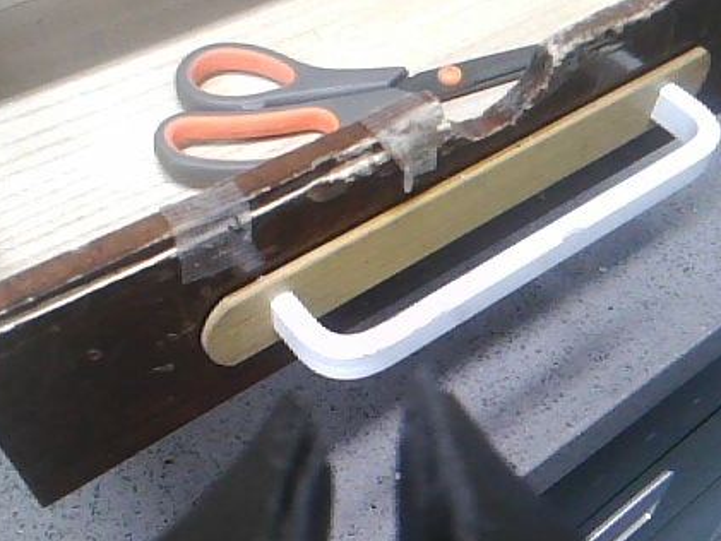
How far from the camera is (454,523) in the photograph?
8.2cm

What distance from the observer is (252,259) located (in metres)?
0.211

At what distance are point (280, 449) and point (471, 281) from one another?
13.2 centimetres

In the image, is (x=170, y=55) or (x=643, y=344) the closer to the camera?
(x=170, y=55)

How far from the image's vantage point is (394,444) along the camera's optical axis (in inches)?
14.27

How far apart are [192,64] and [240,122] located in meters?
0.040

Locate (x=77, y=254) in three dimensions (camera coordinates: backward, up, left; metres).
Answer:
(-0.189, 0.004, 0.063)

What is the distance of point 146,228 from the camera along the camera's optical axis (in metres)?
0.193

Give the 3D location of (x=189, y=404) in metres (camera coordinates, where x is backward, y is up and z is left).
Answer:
(-0.239, -0.038, 0.048)

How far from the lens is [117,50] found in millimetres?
350

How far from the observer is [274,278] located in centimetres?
21.7

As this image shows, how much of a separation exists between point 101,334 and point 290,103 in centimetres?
14.4

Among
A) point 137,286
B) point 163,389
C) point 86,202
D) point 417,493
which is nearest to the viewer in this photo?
point 417,493

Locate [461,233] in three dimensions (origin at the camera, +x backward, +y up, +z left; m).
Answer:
(-0.255, 0.011, -0.031)

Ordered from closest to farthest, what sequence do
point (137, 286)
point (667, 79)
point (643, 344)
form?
point (137, 286)
point (667, 79)
point (643, 344)

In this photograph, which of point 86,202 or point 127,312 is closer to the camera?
point 127,312

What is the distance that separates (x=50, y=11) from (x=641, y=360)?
0.304 m

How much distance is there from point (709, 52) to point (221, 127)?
170 millimetres

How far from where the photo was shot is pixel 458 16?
1.179 feet

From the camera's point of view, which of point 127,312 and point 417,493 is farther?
point 127,312

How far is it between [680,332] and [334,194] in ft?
0.794

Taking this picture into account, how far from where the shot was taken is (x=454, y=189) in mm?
236

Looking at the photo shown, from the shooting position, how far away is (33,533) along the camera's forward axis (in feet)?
1.126
